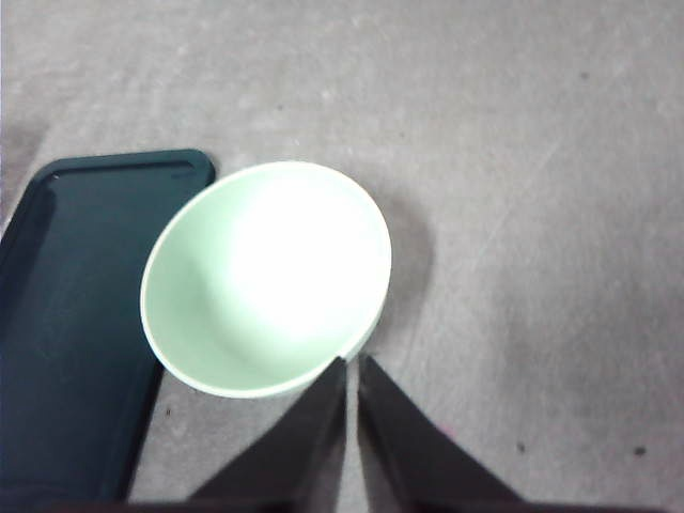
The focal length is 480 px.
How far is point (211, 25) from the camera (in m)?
0.468
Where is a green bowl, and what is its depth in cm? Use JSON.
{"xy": [267, 275], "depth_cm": 31.9}
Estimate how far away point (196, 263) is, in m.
0.295
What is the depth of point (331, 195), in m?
0.286
